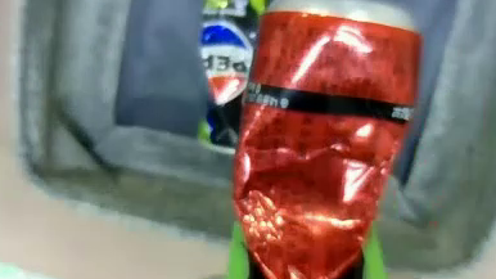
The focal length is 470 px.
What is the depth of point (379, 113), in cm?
12.6
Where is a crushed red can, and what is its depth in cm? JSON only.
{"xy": [330, 93], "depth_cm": 12.5}
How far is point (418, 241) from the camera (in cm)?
29.4
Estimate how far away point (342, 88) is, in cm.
12.4
